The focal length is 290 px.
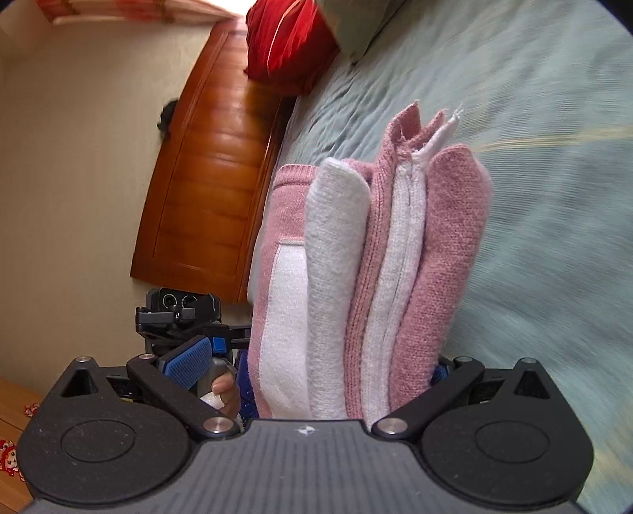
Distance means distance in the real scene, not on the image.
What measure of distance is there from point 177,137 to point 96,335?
106.3 centimetres

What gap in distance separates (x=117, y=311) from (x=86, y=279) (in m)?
0.231

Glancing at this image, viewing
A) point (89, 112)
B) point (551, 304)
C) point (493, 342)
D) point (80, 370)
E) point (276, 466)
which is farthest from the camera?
point (89, 112)

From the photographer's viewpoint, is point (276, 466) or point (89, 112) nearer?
point (276, 466)

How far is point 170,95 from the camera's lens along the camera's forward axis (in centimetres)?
117.0

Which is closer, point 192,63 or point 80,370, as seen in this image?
point 80,370

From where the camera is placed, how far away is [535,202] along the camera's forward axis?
0.125m

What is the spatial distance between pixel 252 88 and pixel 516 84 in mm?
1346

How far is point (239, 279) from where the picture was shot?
124.6cm

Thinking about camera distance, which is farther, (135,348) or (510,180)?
(135,348)

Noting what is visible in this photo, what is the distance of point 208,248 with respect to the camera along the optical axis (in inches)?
47.69

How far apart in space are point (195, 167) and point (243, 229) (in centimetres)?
36.3

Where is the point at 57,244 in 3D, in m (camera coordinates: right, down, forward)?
(-1.258, -0.139, 1.086)

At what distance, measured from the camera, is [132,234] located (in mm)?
1204

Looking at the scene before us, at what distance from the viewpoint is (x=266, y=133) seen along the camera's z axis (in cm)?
121.7

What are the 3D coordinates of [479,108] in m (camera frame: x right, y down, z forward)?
(0.135, -0.127, 0.174)

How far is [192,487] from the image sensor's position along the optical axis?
0.120 feet

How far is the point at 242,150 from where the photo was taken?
120.6 cm

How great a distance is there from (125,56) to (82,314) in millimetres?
1411

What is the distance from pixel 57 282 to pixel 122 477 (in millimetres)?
1643

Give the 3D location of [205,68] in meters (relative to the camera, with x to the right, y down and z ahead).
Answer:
(-0.504, -1.017, 1.156)

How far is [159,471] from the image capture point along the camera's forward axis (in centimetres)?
3.8

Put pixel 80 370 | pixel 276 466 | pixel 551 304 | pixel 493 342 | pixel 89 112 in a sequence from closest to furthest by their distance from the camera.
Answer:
pixel 276 466
pixel 80 370
pixel 551 304
pixel 493 342
pixel 89 112
